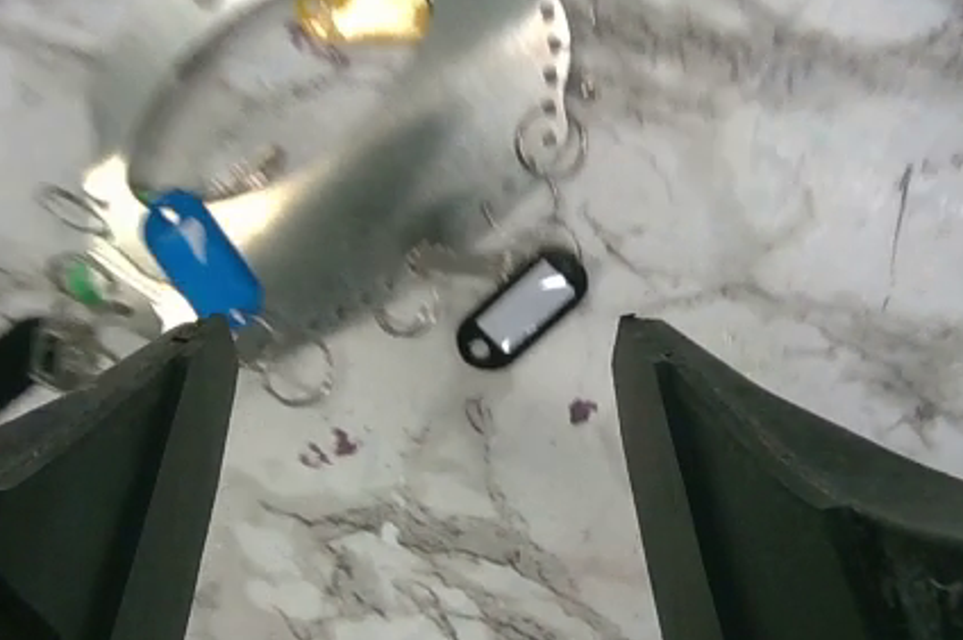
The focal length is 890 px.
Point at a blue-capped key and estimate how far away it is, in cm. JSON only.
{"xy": [187, 241], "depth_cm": 28.0}
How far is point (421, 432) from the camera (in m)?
0.292
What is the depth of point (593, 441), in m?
0.285
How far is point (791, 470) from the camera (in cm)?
8.1
